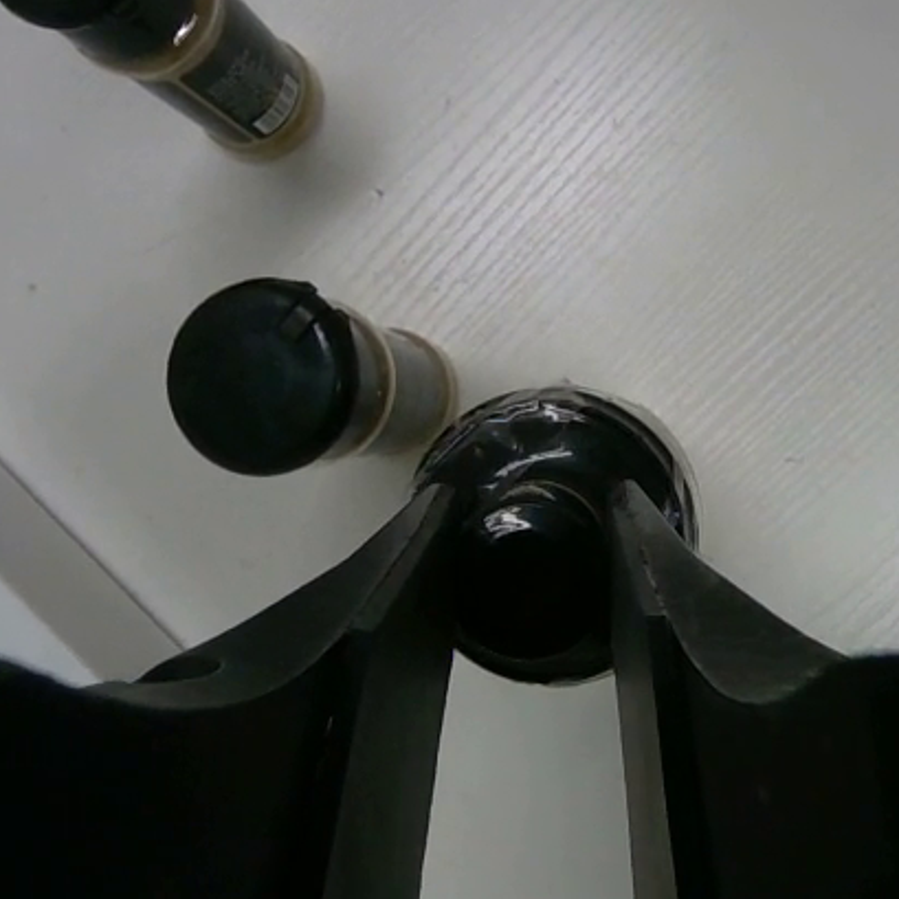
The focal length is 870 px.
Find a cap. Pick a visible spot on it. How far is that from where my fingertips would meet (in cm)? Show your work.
Where the fingertips would meet: at (534, 501), depth ~ 14.9 cm
Cap: at (264, 370), depth ~ 17.4 cm
Forward = object depth - fingertip depth = 17.4 - 14.9 = 2.5 cm
Right of the fingertips ~ -5.5 cm
Down from the fingertips ~ -2.3 cm
Distance = sqrt(forward**2 + right**2 + down**2) = sqrt(2.5**2 + (-5.5)**2 + (-2.3)**2) = 6.5 cm
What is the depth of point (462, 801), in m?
0.271
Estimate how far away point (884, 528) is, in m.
0.264
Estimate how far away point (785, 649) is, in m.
0.077
